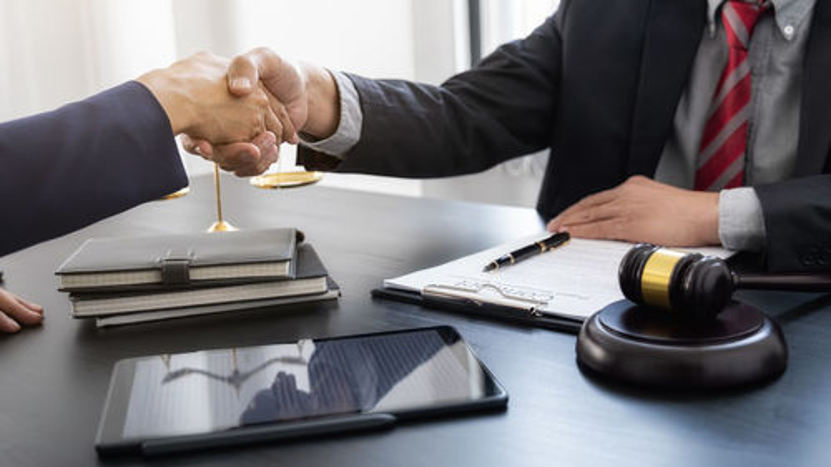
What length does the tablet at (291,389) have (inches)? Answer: 9.5
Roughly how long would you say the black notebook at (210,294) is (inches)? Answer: 7.6
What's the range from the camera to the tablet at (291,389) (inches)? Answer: 32.7
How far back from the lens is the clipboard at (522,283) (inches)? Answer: 40.1
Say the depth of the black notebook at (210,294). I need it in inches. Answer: 39.5
